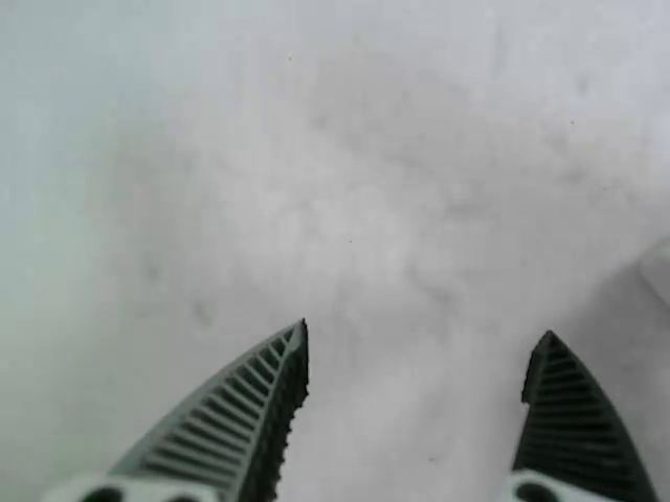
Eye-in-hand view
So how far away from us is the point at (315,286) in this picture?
17.0 centimetres
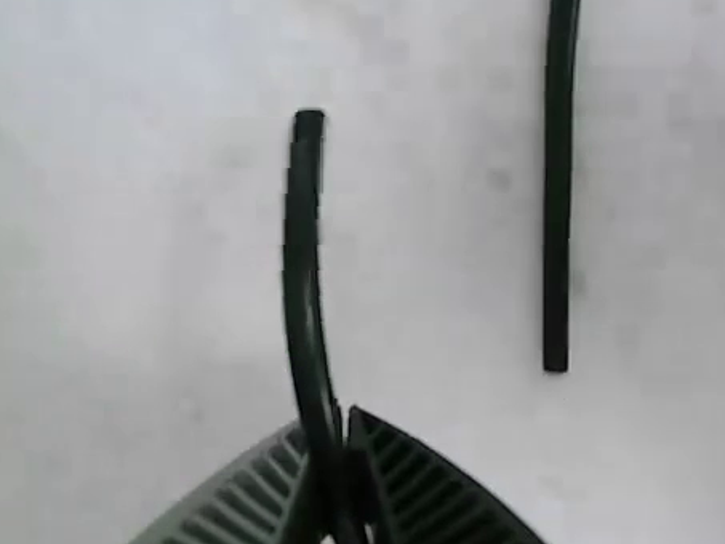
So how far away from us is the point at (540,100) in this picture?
13.7 centimetres
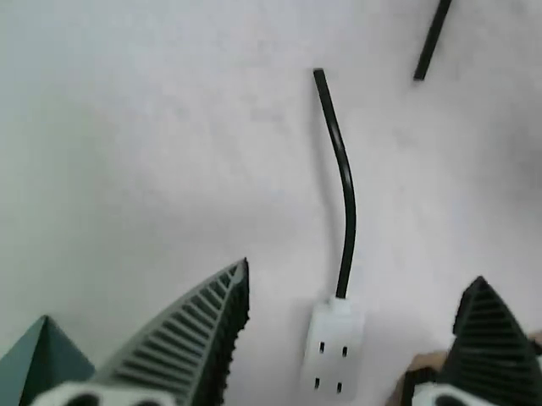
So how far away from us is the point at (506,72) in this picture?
18.0 centimetres
